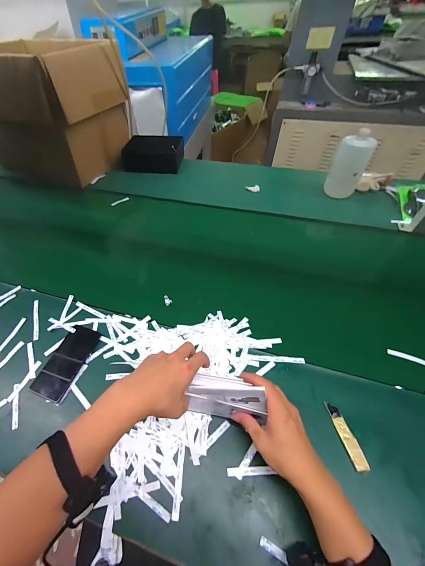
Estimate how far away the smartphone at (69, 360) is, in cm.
55.1
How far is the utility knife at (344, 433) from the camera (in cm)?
43.7
